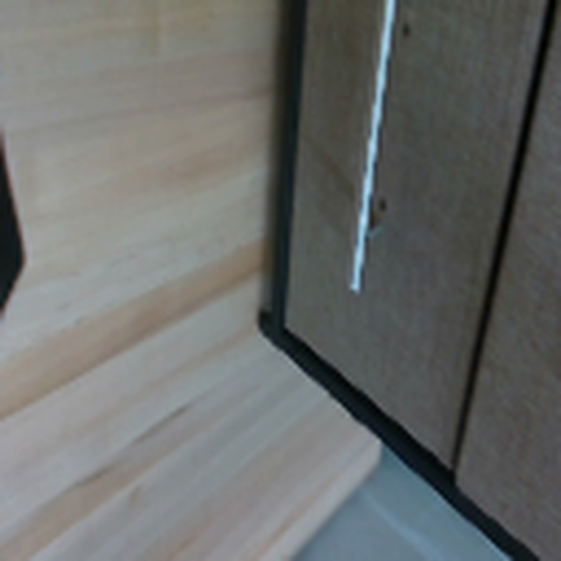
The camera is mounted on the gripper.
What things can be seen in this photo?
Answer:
Pale wooden surfaces, grey-brown panels with black edging, a thin white strip, a grey-blue surface and a dark shape at the left edge.
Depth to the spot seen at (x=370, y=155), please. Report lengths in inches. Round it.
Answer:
17 inches or so.
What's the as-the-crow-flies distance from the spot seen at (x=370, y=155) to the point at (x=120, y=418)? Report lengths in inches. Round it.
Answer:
Looks like 11 inches.
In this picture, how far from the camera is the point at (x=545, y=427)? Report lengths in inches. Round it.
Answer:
15 inches or so.
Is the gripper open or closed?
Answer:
Can't tell from this view
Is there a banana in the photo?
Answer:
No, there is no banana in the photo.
